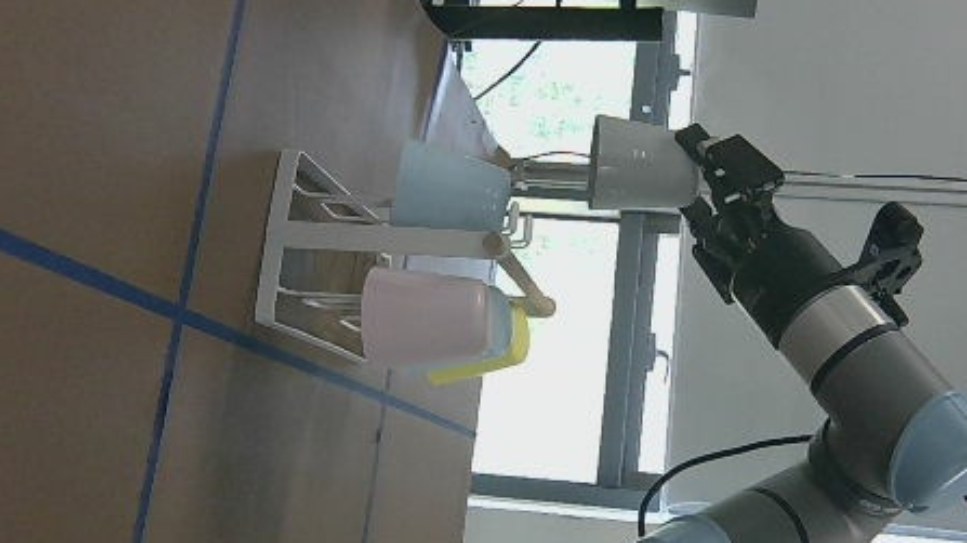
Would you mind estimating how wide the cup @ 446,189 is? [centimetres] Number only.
5.6
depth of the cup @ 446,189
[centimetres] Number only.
72.6
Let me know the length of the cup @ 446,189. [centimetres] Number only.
8.2
